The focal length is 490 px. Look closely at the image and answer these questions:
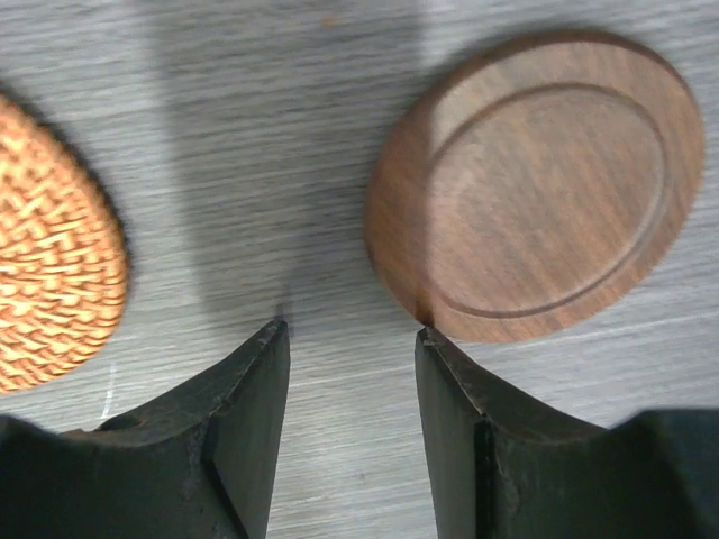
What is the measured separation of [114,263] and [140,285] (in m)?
0.014

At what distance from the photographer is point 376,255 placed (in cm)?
13.3

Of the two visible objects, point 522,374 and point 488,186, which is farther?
point 522,374

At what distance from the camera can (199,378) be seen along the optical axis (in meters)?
0.098

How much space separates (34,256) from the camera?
0.120 metres

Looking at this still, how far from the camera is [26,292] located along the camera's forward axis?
12.7 cm

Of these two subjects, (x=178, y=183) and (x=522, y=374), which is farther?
(x=522, y=374)

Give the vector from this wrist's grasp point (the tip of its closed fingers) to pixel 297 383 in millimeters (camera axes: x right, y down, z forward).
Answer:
(-18, 19, 16)

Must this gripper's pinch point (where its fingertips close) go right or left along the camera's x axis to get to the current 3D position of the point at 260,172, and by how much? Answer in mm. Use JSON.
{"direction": "left", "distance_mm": 22}

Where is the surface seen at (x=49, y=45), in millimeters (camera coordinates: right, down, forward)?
(-64, -46, 100)

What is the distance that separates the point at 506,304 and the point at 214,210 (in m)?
0.088

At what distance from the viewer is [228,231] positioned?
0.129 metres

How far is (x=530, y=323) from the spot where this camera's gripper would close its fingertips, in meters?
0.056

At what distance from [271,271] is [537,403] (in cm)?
8.1

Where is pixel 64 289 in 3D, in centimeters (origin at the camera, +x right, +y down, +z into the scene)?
(-7.7, 0.5, 12.7)

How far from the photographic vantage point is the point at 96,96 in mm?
107

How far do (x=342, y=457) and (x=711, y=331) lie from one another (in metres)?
0.145

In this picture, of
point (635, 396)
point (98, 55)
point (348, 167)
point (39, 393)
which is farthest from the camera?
point (635, 396)

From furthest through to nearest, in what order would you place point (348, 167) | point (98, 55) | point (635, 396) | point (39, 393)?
point (635, 396) → point (39, 393) → point (348, 167) → point (98, 55)

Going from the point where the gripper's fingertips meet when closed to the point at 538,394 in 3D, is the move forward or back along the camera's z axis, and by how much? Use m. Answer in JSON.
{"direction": "forward", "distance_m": 0.033}

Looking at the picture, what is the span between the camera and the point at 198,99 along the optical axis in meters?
0.109

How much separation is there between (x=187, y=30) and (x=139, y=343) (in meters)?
0.091

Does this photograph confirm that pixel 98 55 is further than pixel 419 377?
No

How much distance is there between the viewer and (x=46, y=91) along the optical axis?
105mm

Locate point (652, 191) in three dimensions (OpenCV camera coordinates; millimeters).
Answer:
(78, -21, 128)

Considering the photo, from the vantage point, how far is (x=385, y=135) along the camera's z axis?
0.390 feet

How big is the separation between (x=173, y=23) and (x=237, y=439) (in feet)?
0.277
